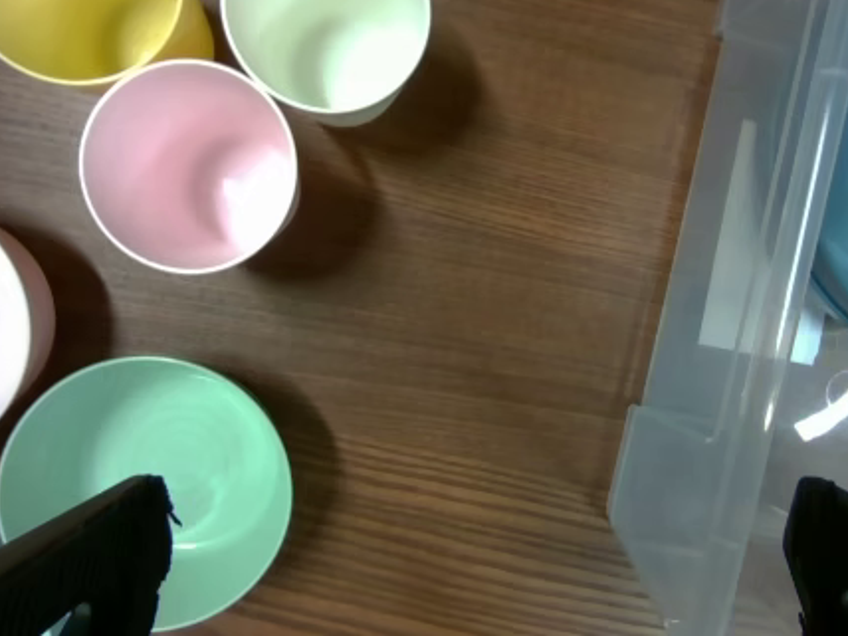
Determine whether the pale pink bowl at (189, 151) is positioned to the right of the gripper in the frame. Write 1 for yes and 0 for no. 0
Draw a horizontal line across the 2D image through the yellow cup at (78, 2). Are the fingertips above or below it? The fingertips appear below the yellow cup at (78, 2) in the 2D image.
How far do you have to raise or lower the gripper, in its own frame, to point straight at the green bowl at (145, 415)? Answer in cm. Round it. You'd move 12 cm down.
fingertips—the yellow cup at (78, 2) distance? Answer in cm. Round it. Distance is 30 cm.
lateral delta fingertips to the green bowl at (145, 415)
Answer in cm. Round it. It comes to 16 cm left.
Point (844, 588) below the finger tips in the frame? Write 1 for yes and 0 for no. 1.
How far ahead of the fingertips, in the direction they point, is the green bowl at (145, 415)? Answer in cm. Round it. I'd say 18 cm.
